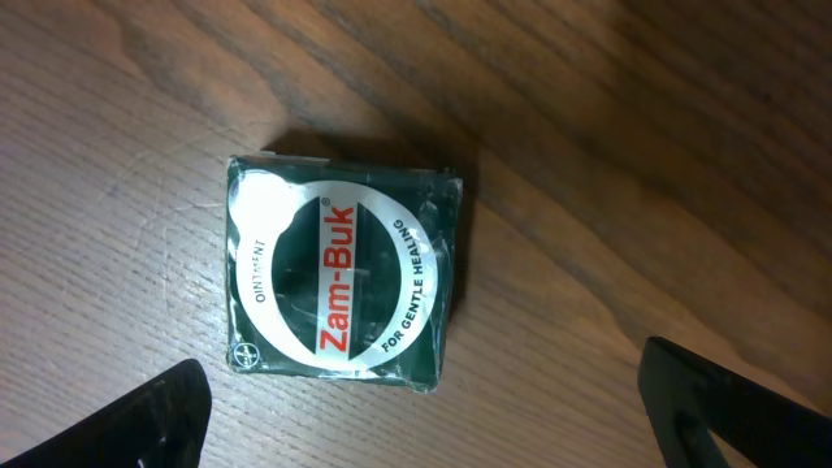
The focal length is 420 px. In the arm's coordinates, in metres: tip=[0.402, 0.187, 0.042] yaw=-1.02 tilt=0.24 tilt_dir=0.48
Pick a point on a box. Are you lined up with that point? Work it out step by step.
Box: at (346, 289)
Where the gripper would land: (410, 337)
Error right in the picture ≈ -0.018 m
Error up in the picture ≈ 0.015 m
Picture right, in the arm's axes = (cos(yaw), sin(yaw)) = (cos(-1.02), sin(-1.02)) = (0.523, -0.852)
Picture up, in the arm's axes = (-sin(yaw), cos(yaw)) = (0.852, 0.523)
Move = error right * picture right + error up * picture up = -0.018 * (0.523, -0.852) + 0.015 * (0.852, 0.523) = (0.003, 0.023) m
New position = tip + move = (0.402, 0.187) + (0.003, 0.023) = (0.405, 0.210) m
Distance to move = sqrt(0.003^2 + 0.023^2) = 0.023 m
Lined up (within 0.02 m)? 0.023 >= 0.02, so no
